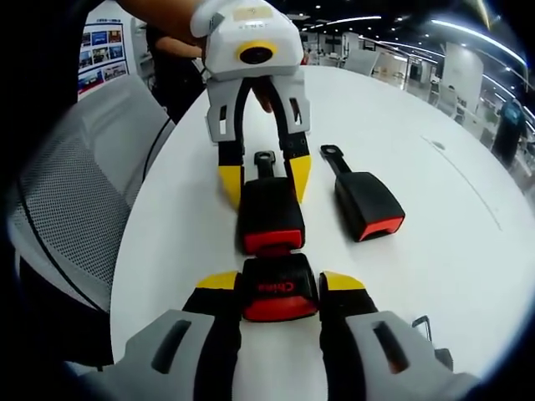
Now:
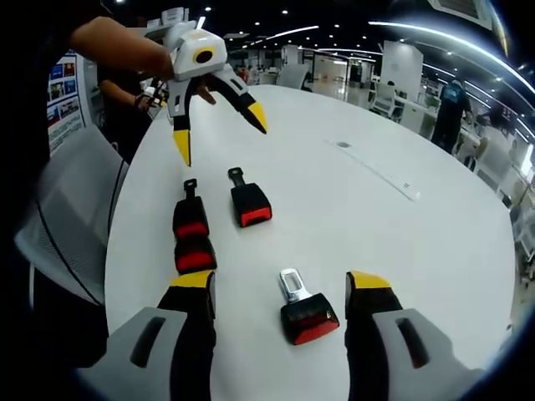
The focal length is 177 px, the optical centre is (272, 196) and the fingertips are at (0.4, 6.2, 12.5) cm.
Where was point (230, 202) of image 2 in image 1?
[333, 191]
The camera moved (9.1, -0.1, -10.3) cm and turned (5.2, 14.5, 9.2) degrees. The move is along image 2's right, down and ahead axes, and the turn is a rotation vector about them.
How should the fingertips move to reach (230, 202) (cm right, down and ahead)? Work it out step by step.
Same point in image 1: (333, 191)
Lens distortion: small
Without the rotation = (333, 191) rotated by (-5.2, -14.5, -9.2) degrees = (286, 201)
Shift in x = 286 - 230 = 56 px
Pixels from centre = 286 - 272 = 14 px
Depth = (focal length * move right - pixels from centre * move ahead) / shift = (177 * 9.1 - 14 * (-10.3)) / 56 = (1610.7 - (-144.2)) / 56 = 1754.9 / 56 = 31.3 cm
Right of the camera: about -7.6 cm
Down from the camera: about 1.0 cm
Offset = (right, down, depth) - fingertips = (-7.6, 1.0, 31.3) - (0.4, 6.2, 12.5) = (-8.0, -5.2, 18.8) cm
Between the fingers? no
